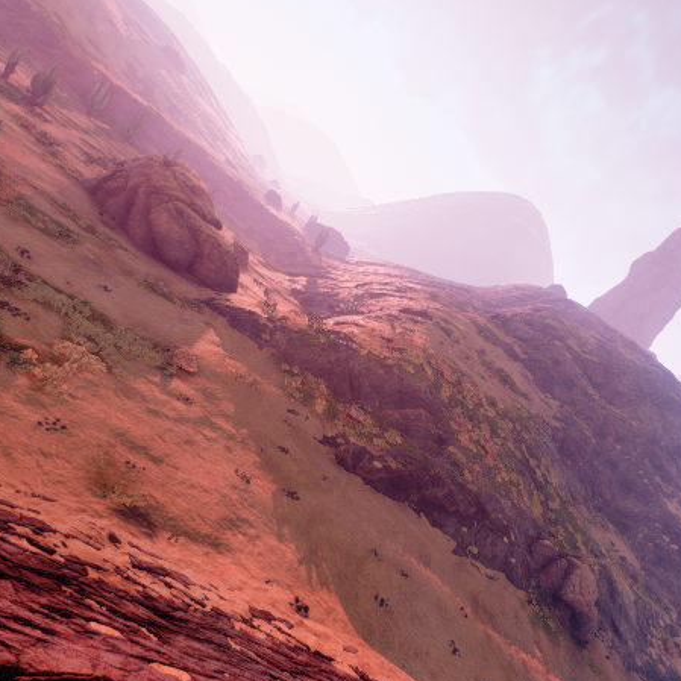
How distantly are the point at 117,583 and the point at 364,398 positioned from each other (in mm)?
19873

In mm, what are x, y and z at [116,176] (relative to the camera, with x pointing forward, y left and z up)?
(32358, 13731, 10021)

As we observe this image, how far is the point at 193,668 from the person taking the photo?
602 cm

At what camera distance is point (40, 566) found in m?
7.69

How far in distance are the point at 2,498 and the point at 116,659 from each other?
5.90 metres

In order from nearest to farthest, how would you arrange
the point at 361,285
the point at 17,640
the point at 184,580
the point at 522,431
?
the point at 17,640, the point at 184,580, the point at 522,431, the point at 361,285

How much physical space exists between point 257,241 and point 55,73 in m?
31.1

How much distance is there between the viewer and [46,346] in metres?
15.7

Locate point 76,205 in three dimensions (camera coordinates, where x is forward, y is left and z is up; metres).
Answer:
(28.73, 14.32, 7.28)

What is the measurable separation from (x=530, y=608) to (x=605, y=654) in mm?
7073

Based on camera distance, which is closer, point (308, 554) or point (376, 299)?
point (308, 554)

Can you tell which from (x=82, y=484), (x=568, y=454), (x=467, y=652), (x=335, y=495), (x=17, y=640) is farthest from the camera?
(x=568, y=454)

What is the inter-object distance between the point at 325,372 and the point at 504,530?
13536 mm

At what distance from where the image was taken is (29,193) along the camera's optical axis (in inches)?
996

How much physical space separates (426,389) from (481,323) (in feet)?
77.0

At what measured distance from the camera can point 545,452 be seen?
37558mm

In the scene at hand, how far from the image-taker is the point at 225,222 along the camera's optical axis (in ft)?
215

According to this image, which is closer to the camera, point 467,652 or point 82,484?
point 82,484

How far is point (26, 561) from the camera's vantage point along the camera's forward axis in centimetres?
763

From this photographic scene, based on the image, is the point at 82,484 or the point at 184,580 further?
the point at 82,484

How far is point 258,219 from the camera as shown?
7381 cm

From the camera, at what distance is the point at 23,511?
9499 millimetres

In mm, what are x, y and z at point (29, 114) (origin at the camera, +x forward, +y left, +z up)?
(38615, 22245, 16166)
